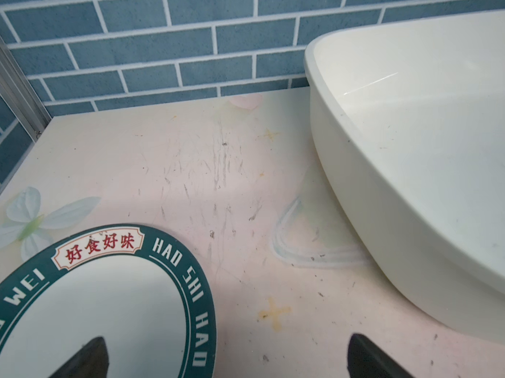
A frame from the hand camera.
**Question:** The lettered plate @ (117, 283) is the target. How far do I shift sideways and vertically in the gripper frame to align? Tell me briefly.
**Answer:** Go 0.087 m left and 0.057 m down.

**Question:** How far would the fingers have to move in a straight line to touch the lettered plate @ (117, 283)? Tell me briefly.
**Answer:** Estimated at 0.140 m.

